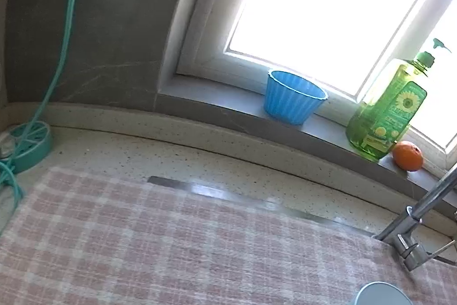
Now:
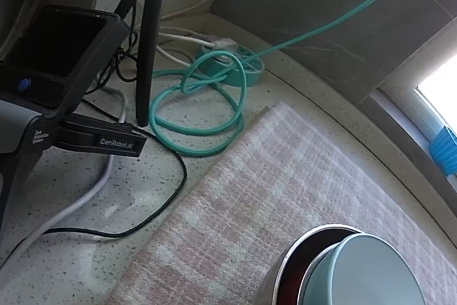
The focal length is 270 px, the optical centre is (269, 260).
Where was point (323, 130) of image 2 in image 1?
[120, 159]
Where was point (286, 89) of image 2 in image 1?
[82, 137]
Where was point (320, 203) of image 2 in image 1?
[74, 262]
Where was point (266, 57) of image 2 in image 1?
[59, 116]
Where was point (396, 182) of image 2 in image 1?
[234, 165]
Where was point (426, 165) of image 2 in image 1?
[263, 127]
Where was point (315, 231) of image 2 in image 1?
out of view
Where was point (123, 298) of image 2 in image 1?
out of view
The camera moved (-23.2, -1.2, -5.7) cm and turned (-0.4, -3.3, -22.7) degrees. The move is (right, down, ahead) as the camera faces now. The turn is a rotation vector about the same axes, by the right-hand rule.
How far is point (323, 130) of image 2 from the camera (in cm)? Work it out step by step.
Same point in image 1: (120, 159)
Lens distortion: too large to triangulate
Estimated depth ≈ 43.0 cm
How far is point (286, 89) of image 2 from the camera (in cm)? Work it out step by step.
Same point in image 1: (82, 137)
Lens distortion: too large to triangulate
Estimated depth ≈ 42.9 cm
